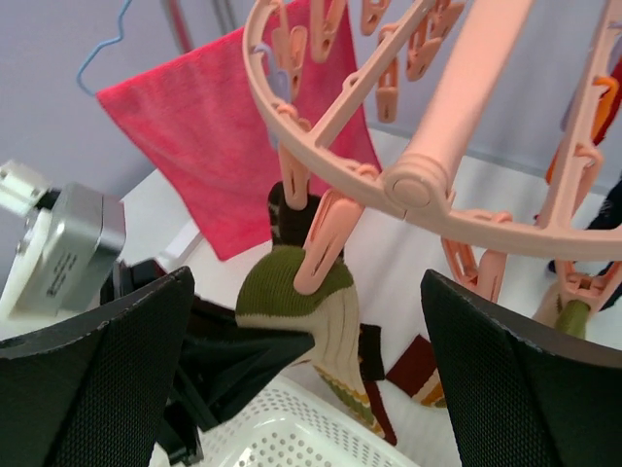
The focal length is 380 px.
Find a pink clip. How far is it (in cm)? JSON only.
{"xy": [337, 214], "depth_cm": 19.7}
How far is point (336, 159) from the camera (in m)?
0.180
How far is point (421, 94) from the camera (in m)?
0.655
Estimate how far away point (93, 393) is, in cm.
8.3
